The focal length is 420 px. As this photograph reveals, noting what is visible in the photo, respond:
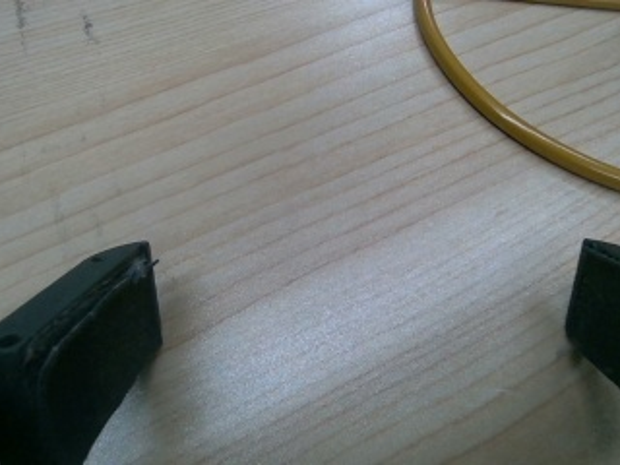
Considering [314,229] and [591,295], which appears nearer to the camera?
[591,295]

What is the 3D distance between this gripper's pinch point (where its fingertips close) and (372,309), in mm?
30

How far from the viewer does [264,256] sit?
0.145 meters

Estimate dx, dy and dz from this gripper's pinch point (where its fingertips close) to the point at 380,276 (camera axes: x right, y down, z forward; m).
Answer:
(0.012, 0.007, 0.027)

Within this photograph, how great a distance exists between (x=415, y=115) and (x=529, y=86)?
53 millimetres

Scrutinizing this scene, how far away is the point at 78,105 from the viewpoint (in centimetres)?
17.6

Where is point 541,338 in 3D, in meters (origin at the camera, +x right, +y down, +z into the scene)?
(0.073, 0.033, 0.130)

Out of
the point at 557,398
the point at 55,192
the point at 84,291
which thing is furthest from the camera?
the point at 55,192

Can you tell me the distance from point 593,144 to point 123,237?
7.15 inches

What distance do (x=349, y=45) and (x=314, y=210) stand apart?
86mm

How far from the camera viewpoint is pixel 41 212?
15.4cm

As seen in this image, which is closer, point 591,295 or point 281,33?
point 591,295

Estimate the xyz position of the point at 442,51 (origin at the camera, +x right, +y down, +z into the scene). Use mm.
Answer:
(57, -78, 179)

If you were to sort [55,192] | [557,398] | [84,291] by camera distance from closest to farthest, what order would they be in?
1. [84,291]
2. [557,398]
3. [55,192]

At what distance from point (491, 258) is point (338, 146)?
7.0cm

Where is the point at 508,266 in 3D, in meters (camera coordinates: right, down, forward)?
(0.067, 0.012, 0.141)

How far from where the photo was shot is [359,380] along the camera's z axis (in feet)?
0.414

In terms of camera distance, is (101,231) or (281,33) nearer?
(101,231)

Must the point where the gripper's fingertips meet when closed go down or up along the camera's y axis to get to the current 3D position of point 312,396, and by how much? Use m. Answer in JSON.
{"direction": "down", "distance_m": 0.041}

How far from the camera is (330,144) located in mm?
165

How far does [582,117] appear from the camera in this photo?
0.553ft

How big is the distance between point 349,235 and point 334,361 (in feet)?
0.142

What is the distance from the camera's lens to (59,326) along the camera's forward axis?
6.7 centimetres

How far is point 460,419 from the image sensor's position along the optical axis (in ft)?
0.395

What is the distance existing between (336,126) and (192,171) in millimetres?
59

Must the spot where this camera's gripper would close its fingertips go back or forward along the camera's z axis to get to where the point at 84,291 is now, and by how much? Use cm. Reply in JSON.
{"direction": "back", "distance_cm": 3.9}

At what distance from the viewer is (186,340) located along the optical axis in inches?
5.23
